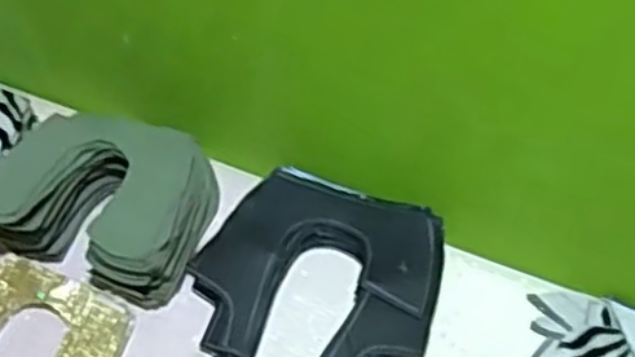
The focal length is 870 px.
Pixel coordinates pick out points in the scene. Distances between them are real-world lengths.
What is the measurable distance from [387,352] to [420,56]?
0.227m

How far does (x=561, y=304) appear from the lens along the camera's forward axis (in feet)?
2.362

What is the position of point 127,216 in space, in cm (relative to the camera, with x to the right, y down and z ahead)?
(-15.1, 3.1, 69.4)

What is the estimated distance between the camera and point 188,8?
28.38 inches

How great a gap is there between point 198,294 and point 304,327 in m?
0.092

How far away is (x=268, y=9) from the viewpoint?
674 mm

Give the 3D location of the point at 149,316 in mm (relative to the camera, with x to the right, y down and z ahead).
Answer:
(-136, 111, 702)

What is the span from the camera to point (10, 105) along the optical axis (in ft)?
2.650

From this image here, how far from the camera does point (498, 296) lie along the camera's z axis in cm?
73.2

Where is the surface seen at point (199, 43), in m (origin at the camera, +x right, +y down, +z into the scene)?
(-0.099, -0.113, 0.743)

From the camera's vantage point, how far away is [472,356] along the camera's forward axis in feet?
2.270

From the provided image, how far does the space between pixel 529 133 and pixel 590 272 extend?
14.5 centimetres

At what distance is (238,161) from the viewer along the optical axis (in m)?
0.819

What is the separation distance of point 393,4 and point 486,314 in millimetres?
271

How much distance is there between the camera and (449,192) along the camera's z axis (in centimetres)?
71.7

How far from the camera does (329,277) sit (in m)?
0.731

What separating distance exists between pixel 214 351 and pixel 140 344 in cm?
5.9

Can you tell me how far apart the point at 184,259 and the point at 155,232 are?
46 mm
